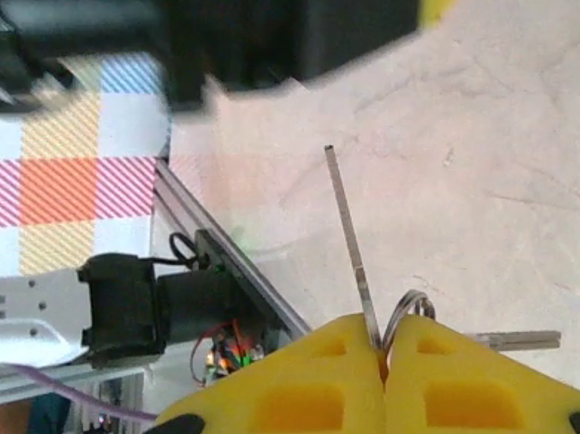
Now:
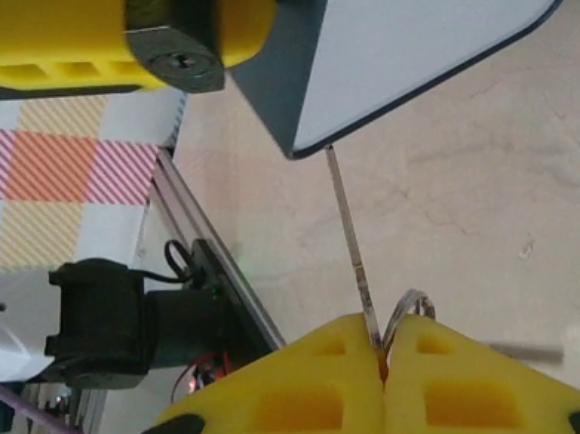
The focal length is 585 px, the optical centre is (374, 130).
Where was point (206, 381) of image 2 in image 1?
[221, 352]
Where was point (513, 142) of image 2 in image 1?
[428, 72]
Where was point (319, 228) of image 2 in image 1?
[295, 189]
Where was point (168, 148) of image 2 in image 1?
[163, 158]
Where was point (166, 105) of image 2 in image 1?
[156, 118]
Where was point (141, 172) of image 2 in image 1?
[142, 182]
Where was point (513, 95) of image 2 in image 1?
[423, 33]
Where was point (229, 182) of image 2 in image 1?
[218, 172]
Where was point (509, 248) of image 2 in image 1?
[436, 160]
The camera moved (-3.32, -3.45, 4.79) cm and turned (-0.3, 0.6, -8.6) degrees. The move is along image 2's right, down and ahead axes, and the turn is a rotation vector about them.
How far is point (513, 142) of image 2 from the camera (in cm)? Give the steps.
Same point in image 1: (428, 72)
Lens distortion: small
Corrected for the turn = (428, 72) rotated by (0.3, -0.6, 8.6) degrees = (430, 77)
Shift in x = 430 − 513 = -83 px
Pixels from centre = 430 − 374 = 56 px
Depth = (focal length × move right − pixels from centre × move ahead) / shift = (585 × (-3.32) − 56 × 4.79) / (-83) = (-1942.2 − 268.24) / (-83) = -2210.44 / (-83) = 26.6 cm
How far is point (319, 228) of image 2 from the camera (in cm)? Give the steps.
Same point in image 1: (295, 189)
Lens distortion: small
Corrected for the turn = (295, 189) rotated by (0.3, -0.6, 8.6) degrees = (281, 173)
Shift in y = 173 − 228 = -55 px
Pixels from centre = 173 − 130 = 43 px
Depth = (focal length × move down − pixels from centre × move ahead) / shift = (585 × (-3.45) − 43 × 4.79) / (-55) = (-2018.25 − 205.97) / (-55) = -2224.22 / (-55) = 40.4 cm
